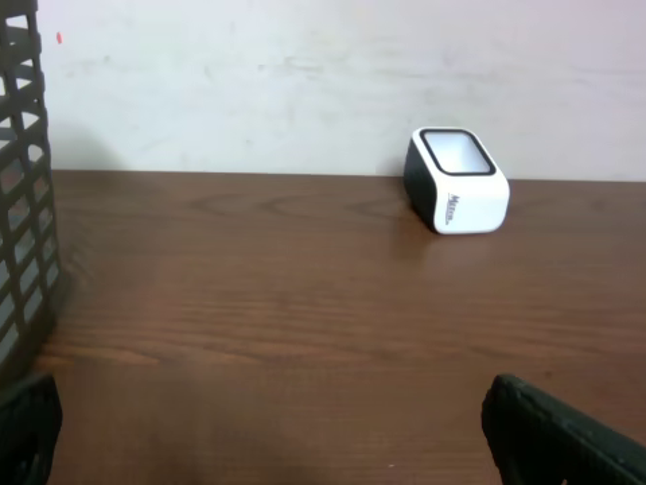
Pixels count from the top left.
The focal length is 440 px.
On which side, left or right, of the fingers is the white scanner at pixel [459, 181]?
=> Right
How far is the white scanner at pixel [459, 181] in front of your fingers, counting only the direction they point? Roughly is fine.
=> 37cm
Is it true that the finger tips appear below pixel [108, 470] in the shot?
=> No
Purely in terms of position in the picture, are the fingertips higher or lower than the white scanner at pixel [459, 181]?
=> Lower
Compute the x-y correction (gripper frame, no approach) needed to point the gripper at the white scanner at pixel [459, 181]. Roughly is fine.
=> 20cm to the right / 7cm down
